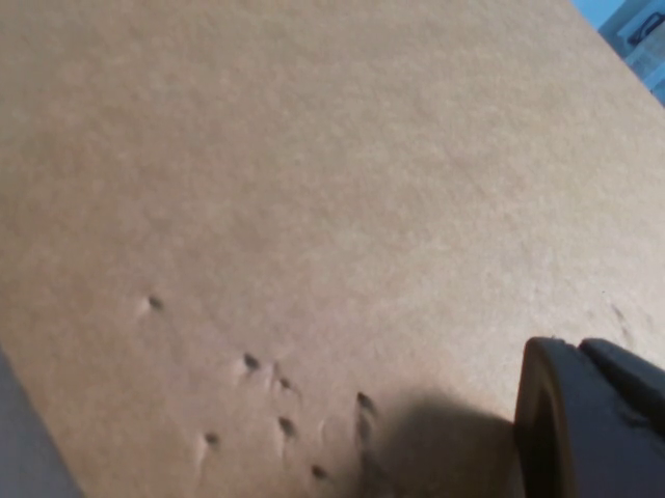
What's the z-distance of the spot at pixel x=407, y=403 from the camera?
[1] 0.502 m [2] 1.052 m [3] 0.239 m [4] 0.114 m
4

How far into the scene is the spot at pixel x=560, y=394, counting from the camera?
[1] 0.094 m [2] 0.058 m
1

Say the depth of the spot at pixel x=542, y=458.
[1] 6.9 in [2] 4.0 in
2

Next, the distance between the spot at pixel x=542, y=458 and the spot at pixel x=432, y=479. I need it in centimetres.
1.9 cm.

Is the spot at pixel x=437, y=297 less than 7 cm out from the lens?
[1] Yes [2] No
2

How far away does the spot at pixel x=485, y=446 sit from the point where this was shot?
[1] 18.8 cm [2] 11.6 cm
2

